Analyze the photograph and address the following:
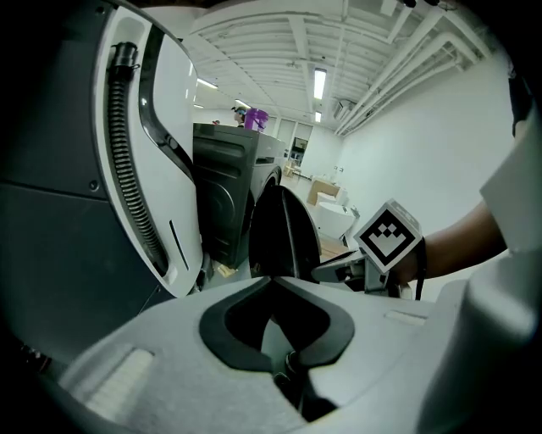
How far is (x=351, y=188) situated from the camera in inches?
97.29

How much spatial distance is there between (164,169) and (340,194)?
297.1cm

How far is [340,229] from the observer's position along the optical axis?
1961mm

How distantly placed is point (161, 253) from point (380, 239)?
42.3 cm

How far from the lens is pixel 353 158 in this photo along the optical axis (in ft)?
9.47

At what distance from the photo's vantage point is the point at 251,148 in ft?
1.48

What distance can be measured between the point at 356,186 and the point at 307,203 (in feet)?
4.01

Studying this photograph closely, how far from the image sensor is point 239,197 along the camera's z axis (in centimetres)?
55.7

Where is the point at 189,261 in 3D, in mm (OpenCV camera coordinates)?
(-304, 174, 425)

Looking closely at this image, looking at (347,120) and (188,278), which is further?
(347,120)

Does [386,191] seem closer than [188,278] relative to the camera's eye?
No

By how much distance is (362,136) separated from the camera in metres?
2.50

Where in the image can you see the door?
[279,230]

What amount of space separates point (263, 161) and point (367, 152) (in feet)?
9.31

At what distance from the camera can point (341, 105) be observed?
2365 millimetres

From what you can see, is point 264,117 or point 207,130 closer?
point 207,130

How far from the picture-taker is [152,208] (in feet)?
0.72

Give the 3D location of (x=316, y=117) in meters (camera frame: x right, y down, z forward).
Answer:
(1.650, -3.466, 3.711)
